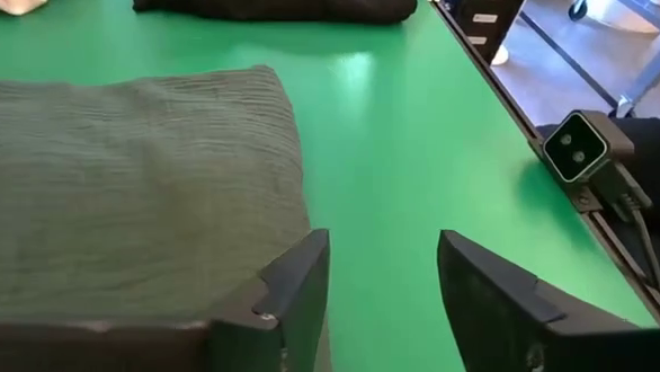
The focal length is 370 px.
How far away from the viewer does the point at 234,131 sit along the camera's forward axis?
0.224 m

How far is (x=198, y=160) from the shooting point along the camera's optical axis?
199 millimetres

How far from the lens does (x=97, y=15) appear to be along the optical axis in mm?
363

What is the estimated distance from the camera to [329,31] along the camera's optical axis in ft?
1.313

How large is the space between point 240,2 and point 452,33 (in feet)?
0.819

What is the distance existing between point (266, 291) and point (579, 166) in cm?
29.1

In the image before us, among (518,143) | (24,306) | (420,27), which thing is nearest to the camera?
(24,306)

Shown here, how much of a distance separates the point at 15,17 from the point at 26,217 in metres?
0.283

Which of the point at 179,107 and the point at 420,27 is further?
the point at 420,27

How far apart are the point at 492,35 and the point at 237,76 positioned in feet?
1.864

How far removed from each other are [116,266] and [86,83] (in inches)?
7.96

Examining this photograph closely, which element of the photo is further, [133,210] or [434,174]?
[434,174]

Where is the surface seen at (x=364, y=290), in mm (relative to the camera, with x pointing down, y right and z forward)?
(61, 20, 215)

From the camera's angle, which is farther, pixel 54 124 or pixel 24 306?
pixel 54 124

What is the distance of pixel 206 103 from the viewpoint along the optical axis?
24.9 centimetres

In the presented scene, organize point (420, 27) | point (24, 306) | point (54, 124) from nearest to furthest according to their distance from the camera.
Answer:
point (24, 306)
point (54, 124)
point (420, 27)

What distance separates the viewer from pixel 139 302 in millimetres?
159

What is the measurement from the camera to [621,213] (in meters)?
0.265

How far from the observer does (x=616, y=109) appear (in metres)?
1.891

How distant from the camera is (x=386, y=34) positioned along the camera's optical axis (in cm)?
41.4

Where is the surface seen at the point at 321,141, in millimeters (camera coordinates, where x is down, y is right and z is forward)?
(-35, -7, 290)

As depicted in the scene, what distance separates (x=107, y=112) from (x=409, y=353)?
242mm

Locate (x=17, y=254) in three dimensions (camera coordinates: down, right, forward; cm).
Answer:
(3.0, -13.9, 16.5)
